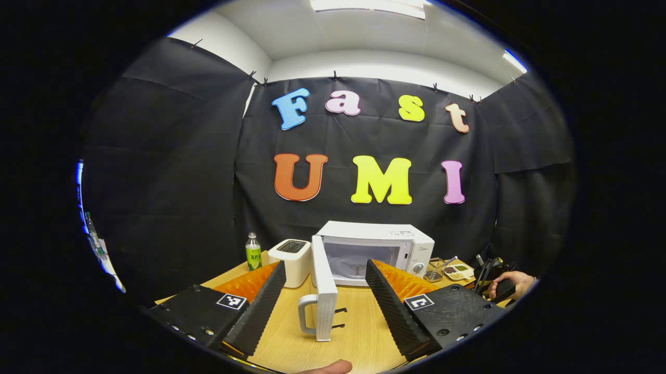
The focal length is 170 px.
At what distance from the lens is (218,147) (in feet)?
2.534

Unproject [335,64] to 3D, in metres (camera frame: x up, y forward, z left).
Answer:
(1.179, 1.006, -0.033)

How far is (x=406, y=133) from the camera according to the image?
89.1cm

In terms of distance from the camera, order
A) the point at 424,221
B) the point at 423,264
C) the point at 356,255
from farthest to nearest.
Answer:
1. the point at 424,221
2. the point at 356,255
3. the point at 423,264

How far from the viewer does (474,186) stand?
0.794 meters

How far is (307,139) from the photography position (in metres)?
0.927

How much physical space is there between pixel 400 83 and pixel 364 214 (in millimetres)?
1086

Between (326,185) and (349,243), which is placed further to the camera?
(326,185)

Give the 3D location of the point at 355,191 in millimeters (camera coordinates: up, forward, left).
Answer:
(-14, 878, -124)

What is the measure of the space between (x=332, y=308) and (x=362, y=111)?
1.067 meters

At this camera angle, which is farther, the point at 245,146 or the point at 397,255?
the point at 245,146

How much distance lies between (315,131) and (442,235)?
104.1 cm

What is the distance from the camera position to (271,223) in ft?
2.864

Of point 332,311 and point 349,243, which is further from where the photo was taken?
point 349,243

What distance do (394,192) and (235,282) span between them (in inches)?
34.45

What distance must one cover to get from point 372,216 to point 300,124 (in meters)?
0.743

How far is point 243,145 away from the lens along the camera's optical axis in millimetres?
928

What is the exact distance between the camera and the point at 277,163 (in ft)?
2.989

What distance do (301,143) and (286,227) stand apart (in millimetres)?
555

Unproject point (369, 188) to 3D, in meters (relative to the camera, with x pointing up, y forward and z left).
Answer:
(0.005, 0.875, -0.200)

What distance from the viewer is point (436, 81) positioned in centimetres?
90.5

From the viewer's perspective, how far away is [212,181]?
2.466ft

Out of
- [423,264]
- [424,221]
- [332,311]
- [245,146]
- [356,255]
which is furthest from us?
[245,146]
